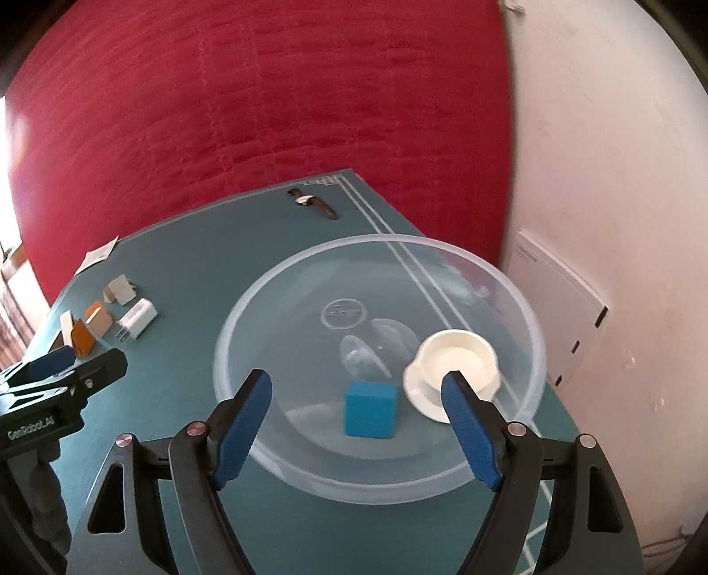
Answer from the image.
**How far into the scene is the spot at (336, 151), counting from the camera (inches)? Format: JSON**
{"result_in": 22.5}

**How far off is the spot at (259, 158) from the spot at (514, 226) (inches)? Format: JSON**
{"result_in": 31.1}

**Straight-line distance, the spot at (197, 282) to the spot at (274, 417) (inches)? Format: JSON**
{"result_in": 8.9}

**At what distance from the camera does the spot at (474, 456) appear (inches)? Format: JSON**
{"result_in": 2.8}

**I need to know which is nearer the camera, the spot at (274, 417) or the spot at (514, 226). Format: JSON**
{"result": "spot at (274, 417)"}

